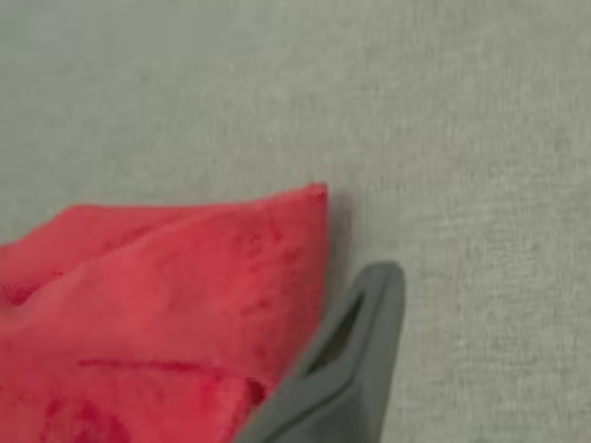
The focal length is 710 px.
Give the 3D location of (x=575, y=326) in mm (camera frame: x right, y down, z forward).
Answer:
(75, 29, 181)

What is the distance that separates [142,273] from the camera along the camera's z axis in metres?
0.234

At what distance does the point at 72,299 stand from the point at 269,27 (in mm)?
149

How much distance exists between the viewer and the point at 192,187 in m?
0.298

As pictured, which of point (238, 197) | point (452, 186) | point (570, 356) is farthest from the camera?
point (238, 197)

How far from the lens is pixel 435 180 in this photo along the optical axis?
0.755 ft

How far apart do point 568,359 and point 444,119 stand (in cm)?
9.9

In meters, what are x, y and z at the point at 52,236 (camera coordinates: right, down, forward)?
(-0.086, 0.006, 0.301)

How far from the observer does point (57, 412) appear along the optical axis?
24.2cm

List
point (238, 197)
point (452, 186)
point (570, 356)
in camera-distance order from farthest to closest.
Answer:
1. point (238, 197)
2. point (452, 186)
3. point (570, 356)

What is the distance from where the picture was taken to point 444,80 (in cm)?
25.1

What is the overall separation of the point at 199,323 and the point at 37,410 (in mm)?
61

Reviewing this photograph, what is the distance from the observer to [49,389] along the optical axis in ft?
0.807

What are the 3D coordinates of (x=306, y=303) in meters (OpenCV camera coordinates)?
(0.004, 0.025, 0.220)

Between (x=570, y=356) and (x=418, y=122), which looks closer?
(x=570, y=356)

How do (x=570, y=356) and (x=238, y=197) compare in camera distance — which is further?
(x=238, y=197)

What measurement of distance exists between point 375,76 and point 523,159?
7.9 cm

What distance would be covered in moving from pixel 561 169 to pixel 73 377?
0.537ft

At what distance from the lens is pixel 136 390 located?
0.234 metres

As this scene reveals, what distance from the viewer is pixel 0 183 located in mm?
381

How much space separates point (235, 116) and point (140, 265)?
0.307 ft

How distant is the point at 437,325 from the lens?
0.206 m

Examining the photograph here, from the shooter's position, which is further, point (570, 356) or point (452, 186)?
point (452, 186)
